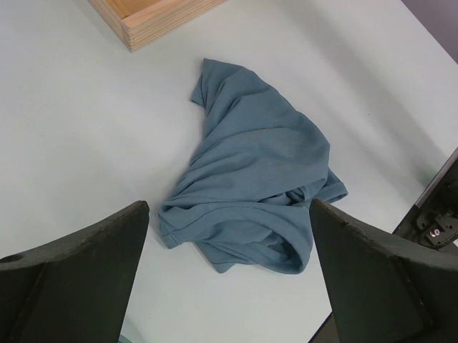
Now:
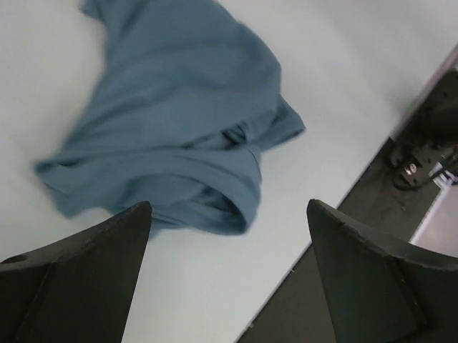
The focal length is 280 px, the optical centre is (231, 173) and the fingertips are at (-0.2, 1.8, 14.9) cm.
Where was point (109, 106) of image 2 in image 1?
[208, 168]
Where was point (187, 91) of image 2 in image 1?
[264, 161]
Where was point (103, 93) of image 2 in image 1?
[204, 159]
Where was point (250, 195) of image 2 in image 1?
[306, 242]
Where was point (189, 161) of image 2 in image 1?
[264, 212]
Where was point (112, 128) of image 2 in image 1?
[211, 184]
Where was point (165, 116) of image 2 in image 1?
[248, 178]
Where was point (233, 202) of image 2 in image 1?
[293, 246]
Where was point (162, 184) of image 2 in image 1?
[241, 227]
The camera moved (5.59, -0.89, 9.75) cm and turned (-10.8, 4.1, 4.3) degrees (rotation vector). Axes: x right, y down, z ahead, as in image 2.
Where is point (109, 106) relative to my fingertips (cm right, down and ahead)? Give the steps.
In image 1: (208, 168)
Lens distortion: small
Without the rotation = (208, 168) rotated by (10.8, -4.1, -4.3) degrees = (185, 117)
Disparity in x = 185 − 109 = 76 px
Pixels from centre = 185 − 231 = -46 px
Depth = (focal length × move right − pixels from centre × move ahead) ÷ disparity = (280 × 5.59 − (-46) × 9.75) ÷ 76 = (1565.2 − (-448.5)) ÷ 76 = 2013.7 ÷ 76 = 26.5 cm
Right of the camera = (x − centre x) × depth ÷ focal length = (109 − 231) × 26.5 ÷ 280 = -11.5 cm
Down from the camera = (y − centre y) × depth ÷ focal length = (106 − 173) × 26.5 ÷ 280 = -6.3 cm
Offset = (right, down, depth) − fingertips = (-11.5, -6.3, 26.5) − (-0.2, 1.8, 14.9) = (-11.3, -8.1, 11.6) cm
If I closed now, would that point be between the fingertips? no
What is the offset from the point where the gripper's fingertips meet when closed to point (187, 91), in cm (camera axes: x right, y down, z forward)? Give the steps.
In image 1: (264, 161)
Lens distortion: small
Without the rotation = (264, 161) rotated by (10.8, -4.1, -4.3) degrees = (241, 106)
Disparity in x = 241 − 187 = 54 px
Pixels from centre = 241 − 231 = 10 px
Depth = (focal length × move right − pixels from centre × move ahead) ÷ disparity = (280 × 5.59 − 10 × 9.75) ÷ 54 = (1565.2 − 97.5) ÷ 54 = 1467.7 ÷ 54 = 27.2 cm
Right of the camera = (x − centre x) × depth ÷ focal length = (187 − 231) × 27.2 ÷ 280 = -4.3 cm
Down from the camera = (y − centre y) × depth ÷ focal length = (91 − 173) × 27.2 ÷ 280 = -8.0 cm
Offset = (right, down, depth) − fingertips = (-4.3, -8.0, 27.2) − (-0.2, 1.8, 14.9) = (-4.1, -9.8, 12.3) cm
If I closed now, would that point be between the fingertips? no
